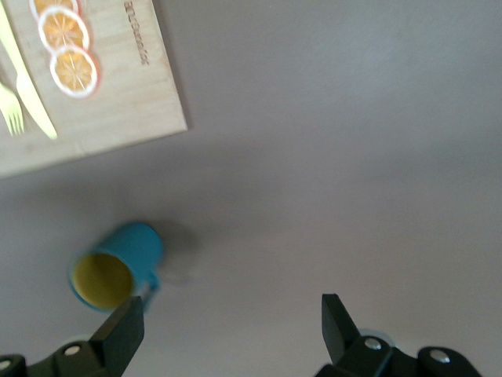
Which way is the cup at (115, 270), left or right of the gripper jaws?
left

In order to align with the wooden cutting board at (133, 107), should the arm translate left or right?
left

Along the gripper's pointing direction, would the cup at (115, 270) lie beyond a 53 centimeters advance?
no

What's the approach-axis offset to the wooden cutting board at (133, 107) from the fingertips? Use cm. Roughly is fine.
23

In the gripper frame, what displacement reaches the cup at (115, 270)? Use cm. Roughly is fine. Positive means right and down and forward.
-17, 7, 23

